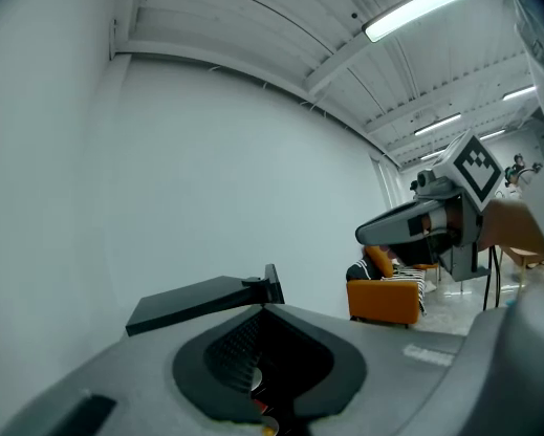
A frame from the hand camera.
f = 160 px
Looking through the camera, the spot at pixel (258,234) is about 100 cm away.
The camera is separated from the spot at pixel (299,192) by 135 cm.
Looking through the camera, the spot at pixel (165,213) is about 70 cm away.
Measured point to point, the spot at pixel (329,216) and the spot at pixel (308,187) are 37 cm apart.
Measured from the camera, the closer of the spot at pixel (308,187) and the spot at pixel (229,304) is the spot at pixel (229,304).
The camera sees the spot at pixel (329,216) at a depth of 156 cm.
